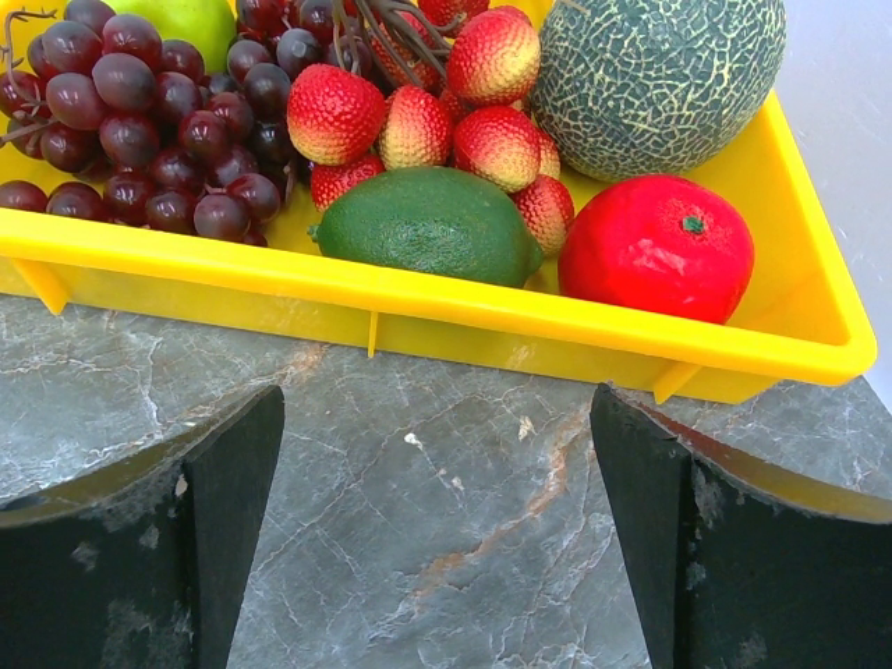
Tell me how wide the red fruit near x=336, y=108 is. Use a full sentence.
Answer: From the image, the width of the red fruit near x=336, y=108 is estimated at 3.6 cm.
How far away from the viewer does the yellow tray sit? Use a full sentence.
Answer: The z-distance from the camera to the yellow tray is 22.2 cm.
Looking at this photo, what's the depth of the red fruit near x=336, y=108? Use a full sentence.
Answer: The red fruit near x=336, y=108 has a depth from the camera of 21.0 cm.
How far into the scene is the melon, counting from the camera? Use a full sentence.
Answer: Along the camera's viewing axis, the melon is 23.0 cm out.
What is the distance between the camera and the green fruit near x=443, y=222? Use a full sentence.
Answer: Relative to the camera, the green fruit near x=443, y=222 sits at a depth of 19.9 cm.
